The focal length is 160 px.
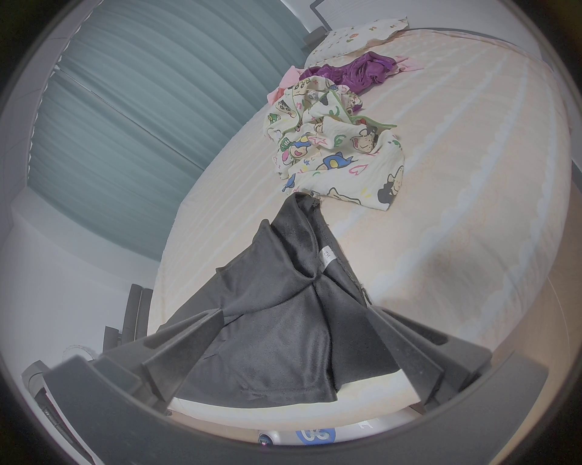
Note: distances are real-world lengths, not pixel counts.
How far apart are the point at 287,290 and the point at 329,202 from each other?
4.73 inches

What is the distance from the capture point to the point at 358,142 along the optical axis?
17.2 cm

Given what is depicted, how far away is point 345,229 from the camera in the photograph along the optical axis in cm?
16.9

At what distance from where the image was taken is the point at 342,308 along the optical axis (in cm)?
12.3

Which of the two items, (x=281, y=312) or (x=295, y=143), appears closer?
(x=281, y=312)

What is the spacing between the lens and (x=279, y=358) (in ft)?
0.438

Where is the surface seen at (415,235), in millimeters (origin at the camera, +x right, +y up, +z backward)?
(112, -2, -118)

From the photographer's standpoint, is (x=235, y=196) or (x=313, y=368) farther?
(x=235, y=196)

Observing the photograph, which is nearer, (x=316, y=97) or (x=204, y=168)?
(x=316, y=97)

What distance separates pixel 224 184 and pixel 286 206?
16.17 inches

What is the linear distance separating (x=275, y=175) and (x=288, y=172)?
7.1 centimetres

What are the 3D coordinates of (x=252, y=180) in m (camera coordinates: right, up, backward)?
(-0.096, 0.134, -0.380)

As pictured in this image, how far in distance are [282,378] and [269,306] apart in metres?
0.078

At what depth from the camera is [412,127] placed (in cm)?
16.0

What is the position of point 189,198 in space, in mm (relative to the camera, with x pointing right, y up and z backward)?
(-746, 256, -1014)

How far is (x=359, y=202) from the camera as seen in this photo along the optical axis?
0.162 metres

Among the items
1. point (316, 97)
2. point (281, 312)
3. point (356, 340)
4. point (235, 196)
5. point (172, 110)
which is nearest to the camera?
point (356, 340)

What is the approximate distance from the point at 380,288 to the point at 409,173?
0.427 feet

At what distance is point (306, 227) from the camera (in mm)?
184

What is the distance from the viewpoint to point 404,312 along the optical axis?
0.100m

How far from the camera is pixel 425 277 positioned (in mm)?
100

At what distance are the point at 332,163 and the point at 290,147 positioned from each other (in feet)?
0.233

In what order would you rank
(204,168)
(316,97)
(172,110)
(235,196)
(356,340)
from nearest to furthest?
(356,340)
(316,97)
(235,196)
(172,110)
(204,168)
